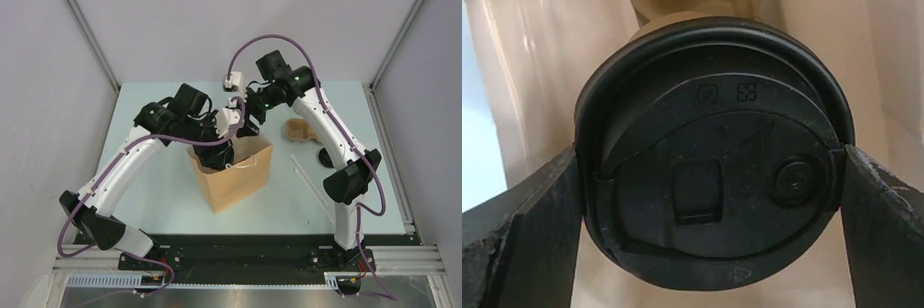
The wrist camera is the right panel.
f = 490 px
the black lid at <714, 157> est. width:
0.07 m
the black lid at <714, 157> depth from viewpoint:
0.13 m
